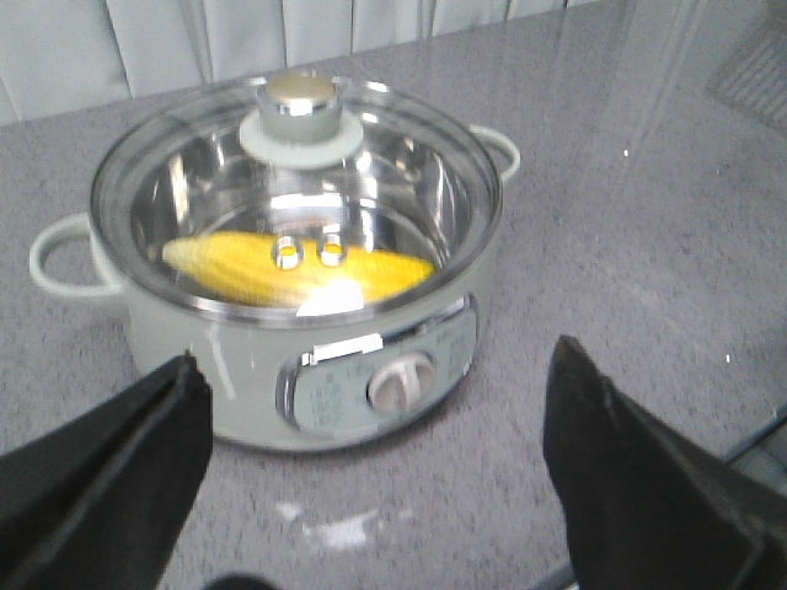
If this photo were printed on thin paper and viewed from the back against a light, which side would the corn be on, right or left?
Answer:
Right
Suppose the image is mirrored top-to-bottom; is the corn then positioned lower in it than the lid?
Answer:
No
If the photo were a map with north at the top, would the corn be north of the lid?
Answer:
No
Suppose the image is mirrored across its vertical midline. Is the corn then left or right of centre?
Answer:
Right
